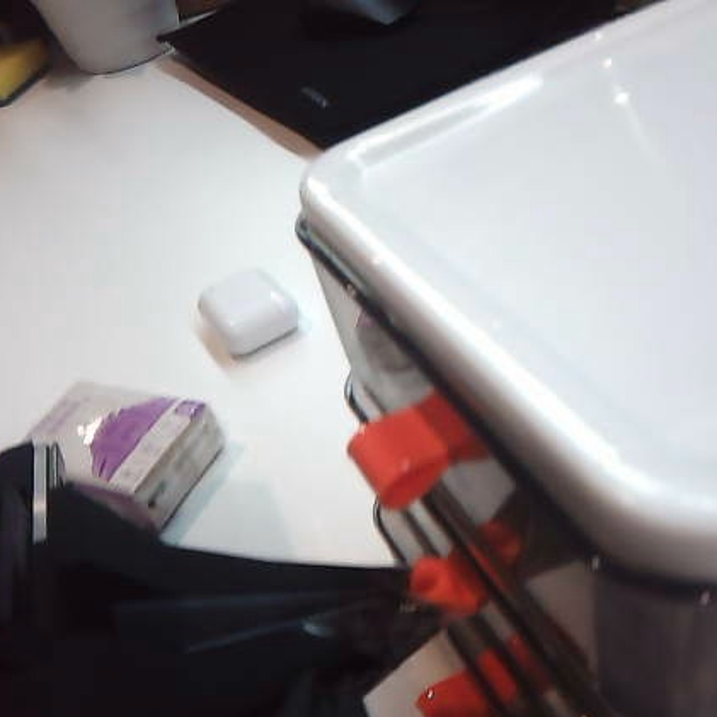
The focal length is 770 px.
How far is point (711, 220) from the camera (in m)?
0.13
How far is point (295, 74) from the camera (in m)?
0.61
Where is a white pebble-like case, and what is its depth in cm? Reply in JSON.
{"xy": [246, 312], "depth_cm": 38.9}
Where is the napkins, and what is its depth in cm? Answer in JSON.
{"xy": [130, 443], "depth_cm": 31.8}
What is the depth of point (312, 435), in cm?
34.5
